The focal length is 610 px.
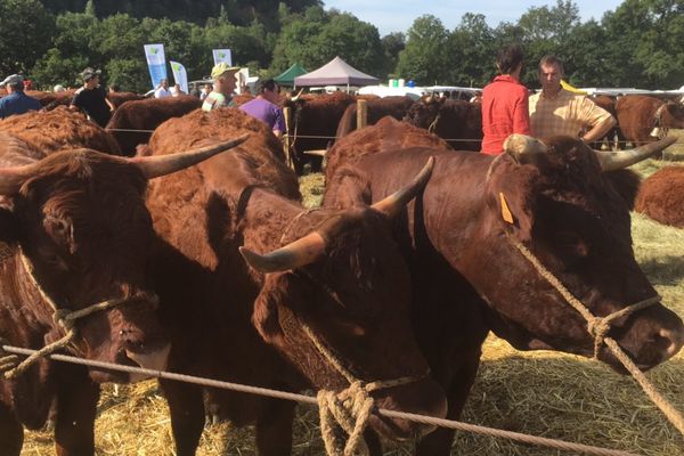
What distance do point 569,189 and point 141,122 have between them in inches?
471

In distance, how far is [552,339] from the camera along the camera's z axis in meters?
2.37

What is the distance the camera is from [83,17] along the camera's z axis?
2714 inches

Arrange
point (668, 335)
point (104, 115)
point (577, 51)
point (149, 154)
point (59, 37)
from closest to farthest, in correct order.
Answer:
point (668, 335) < point (149, 154) < point (104, 115) < point (59, 37) < point (577, 51)

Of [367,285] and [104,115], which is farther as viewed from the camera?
[104,115]

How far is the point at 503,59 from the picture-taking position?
4574 mm

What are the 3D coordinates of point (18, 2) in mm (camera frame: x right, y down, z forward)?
(-19304, -13448, 36188)

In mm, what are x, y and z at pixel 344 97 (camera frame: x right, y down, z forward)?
(79, -3599, 16703)

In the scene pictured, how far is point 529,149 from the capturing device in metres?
2.29

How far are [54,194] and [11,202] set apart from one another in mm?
205

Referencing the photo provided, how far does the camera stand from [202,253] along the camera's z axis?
303cm

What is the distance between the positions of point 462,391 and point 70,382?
6.71ft

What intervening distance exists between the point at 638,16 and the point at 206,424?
271 feet

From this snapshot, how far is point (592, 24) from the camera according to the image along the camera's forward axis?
75.3 metres

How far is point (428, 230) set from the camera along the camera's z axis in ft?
9.13

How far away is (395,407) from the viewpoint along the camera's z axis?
7.32 feet

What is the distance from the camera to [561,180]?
2.28 m

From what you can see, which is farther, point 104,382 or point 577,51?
point 577,51

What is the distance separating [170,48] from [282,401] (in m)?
62.3

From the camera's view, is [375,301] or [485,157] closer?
[375,301]

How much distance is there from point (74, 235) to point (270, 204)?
836 mm

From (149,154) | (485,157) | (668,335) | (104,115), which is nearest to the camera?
(668,335)

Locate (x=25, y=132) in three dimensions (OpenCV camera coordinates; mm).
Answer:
(-1938, -583, 3711)
